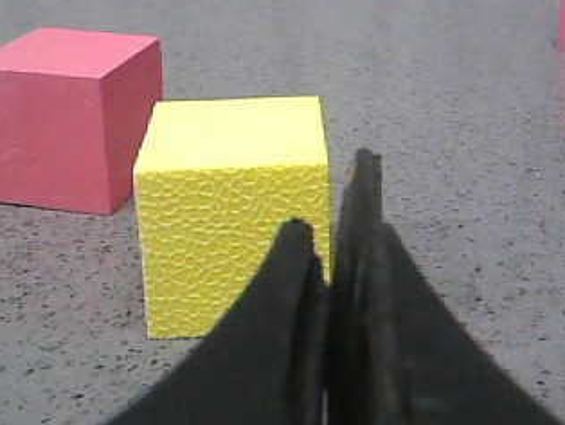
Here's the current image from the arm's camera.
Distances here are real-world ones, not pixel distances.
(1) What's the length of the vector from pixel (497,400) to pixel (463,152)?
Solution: approx. 35.8 cm
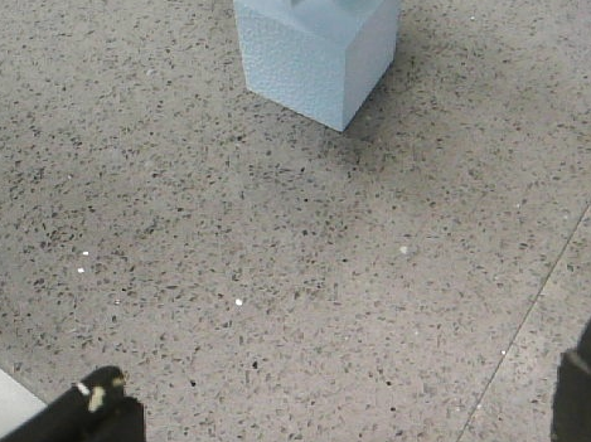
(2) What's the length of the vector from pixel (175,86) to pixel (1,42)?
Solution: approx. 10.5 cm
